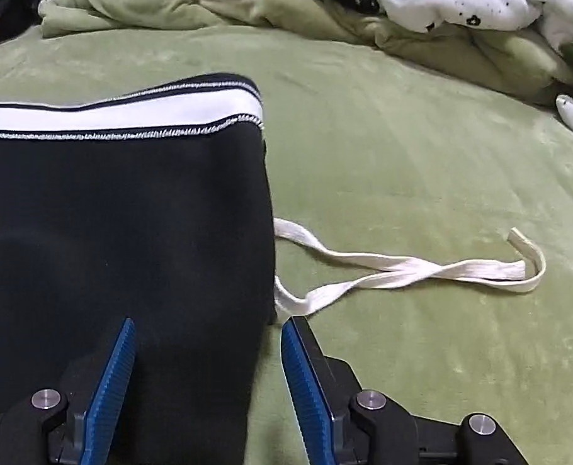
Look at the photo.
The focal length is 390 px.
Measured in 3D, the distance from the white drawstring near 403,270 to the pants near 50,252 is 20.9 cm.
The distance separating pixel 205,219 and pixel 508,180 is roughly 33.5 cm.
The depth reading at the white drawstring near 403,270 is 24.5 cm.
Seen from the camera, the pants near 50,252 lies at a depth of 17.1 cm.
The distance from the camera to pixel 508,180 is 36.7 cm.
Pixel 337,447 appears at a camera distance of 7.0 cm.
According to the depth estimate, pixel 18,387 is 12.5 cm from the camera.
